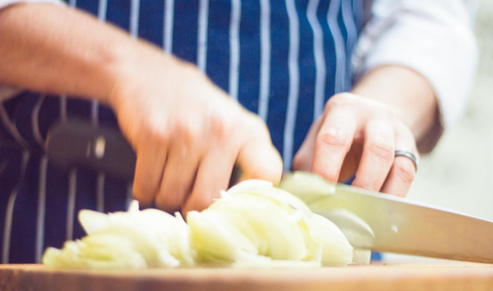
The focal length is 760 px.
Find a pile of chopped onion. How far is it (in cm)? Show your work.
Pixel: (210, 234)
Edge pixels: (47, 248), (338, 229)
Size in pixels = √((338 − 47)² + (248 − 229)²) = 292 px
Physical size ≈ 18.0 cm
Distance = focal length × physical size ÷ size in pixels = 760 × 18.0 ÷ 292 = 46.8 cm
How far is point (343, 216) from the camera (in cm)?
55.6
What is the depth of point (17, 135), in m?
0.666
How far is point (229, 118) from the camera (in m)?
0.550
